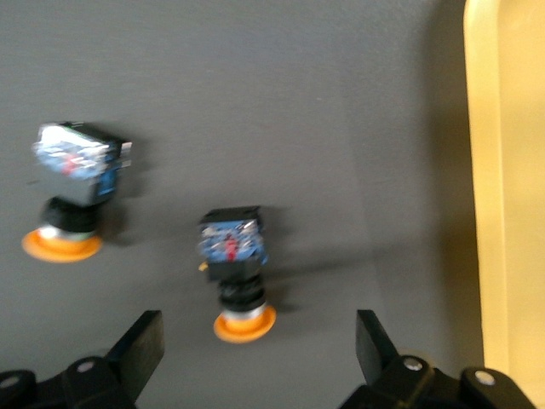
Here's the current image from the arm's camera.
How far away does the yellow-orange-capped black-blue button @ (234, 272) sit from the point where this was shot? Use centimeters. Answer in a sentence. The distance between the lens and the yellow-orange-capped black-blue button @ (234, 272) is 19.9 centimeters.
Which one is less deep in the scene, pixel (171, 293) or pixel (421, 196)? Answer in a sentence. Comparing how far pixel (171, 293) and pixel (421, 196) are from the camera, the nearer is pixel (421, 196).
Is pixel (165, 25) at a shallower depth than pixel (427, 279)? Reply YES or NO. YES
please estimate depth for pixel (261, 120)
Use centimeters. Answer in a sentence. Looking through the camera, pixel (261, 120) is about 19.5 centimeters away.
